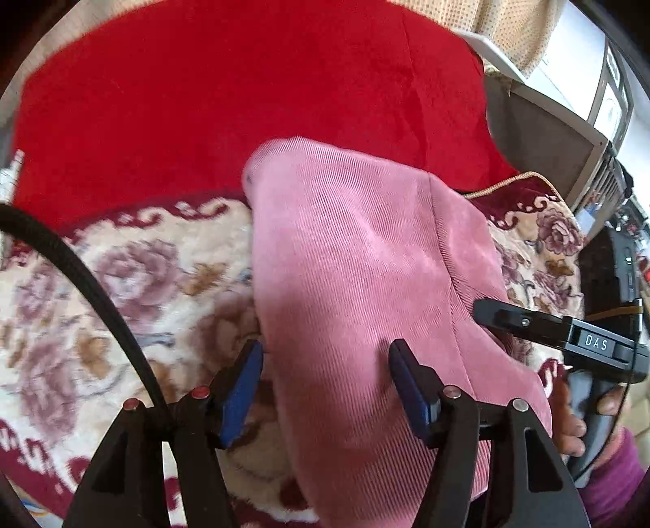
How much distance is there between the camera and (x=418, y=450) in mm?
82

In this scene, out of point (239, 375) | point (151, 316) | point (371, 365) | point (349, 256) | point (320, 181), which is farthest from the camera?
point (151, 316)

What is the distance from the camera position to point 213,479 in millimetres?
42

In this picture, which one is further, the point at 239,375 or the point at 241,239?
the point at 241,239

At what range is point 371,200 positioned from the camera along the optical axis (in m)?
0.17

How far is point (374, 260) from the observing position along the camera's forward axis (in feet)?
0.47

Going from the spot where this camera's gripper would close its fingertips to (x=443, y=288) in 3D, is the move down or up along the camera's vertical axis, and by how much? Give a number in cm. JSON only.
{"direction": "up", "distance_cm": 2.9}

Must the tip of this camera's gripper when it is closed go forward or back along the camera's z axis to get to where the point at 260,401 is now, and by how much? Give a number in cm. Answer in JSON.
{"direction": "forward", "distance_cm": 3.2}

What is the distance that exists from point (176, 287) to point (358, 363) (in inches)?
8.36

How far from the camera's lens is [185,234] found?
27.7 centimetres

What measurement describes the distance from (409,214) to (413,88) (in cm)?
44.7

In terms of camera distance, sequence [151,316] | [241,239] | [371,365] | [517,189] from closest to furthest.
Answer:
[371,365] < [151,316] < [241,239] < [517,189]

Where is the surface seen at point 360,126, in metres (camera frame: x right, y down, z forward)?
(0.067, -0.281, 0.395)

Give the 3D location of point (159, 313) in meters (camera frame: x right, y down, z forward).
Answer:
(-0.165, 0.035, 0.209)

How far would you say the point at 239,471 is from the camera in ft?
0.42

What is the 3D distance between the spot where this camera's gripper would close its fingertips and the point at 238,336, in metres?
0.10

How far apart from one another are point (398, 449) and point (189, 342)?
182 mm

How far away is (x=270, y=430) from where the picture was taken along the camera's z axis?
150mm

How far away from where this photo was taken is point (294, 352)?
12.0cm

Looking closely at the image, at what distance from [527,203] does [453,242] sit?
487mm

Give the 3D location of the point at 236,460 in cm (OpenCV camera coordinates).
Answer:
(-6.1, 12.6, 13.1)

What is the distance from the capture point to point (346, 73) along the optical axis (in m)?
0.36

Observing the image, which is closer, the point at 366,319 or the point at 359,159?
the point at 366,319

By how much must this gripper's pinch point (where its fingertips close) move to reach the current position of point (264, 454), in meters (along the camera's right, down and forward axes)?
(-0.041, 0.086, 0.007)

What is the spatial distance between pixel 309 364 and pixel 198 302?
160mm

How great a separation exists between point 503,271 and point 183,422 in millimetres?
429

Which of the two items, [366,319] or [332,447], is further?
[366,319]
